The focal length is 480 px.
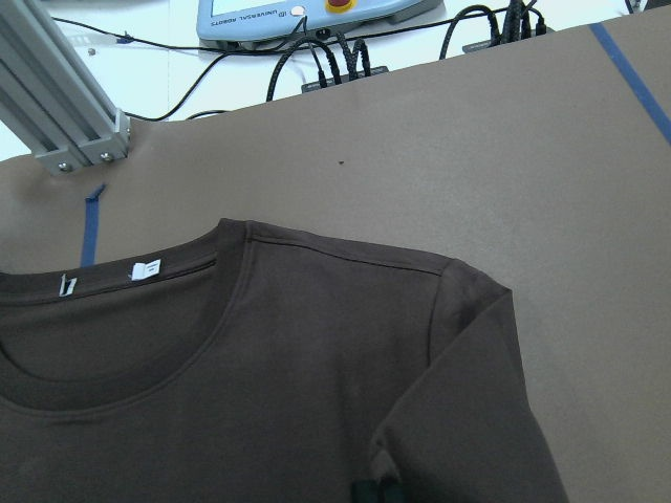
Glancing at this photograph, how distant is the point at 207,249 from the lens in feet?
1.06

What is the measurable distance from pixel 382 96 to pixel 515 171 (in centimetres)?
11.7

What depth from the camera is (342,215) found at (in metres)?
0.32

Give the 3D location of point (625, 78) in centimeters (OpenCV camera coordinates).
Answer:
(20.7, -12.3, 34.6)

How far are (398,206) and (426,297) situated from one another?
0.07 m

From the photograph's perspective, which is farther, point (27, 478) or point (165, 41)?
point (165, 41)

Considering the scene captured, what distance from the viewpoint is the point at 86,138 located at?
352 mm

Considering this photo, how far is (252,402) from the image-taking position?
0.27 metres

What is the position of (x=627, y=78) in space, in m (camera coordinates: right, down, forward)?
(0.208, -0.123, 0.346)

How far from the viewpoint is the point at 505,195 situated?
313mm

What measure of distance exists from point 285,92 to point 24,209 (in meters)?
0.29

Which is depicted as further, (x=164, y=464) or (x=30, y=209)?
(x=30, y=209)

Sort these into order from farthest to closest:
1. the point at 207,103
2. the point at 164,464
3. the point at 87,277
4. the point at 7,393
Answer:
the point at 207,103
the point at 87,277
the point at 7,393
the point at 164,464

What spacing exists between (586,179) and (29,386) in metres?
0.37

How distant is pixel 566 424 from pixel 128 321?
0.847 feet

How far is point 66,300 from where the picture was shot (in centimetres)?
31.9

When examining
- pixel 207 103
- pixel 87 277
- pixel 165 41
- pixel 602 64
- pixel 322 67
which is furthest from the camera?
pixel 165 41

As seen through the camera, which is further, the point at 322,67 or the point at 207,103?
the point at 207,103

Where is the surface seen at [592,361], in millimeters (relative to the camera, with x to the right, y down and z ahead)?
(135, 59, 255)

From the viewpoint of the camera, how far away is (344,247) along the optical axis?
0.31 meters

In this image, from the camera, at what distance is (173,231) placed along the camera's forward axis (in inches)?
13.26

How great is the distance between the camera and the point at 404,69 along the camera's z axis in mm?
382

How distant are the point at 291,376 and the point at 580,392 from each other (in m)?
0.15
